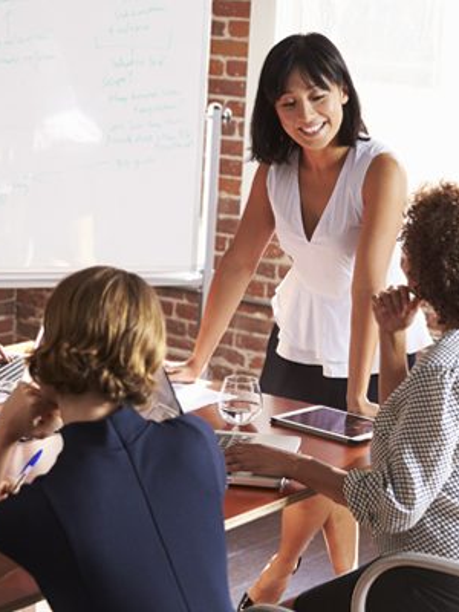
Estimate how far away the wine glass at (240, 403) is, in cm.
295.7
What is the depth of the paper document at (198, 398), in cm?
341.4
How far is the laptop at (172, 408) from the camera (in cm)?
280.1
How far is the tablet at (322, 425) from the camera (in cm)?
321.9
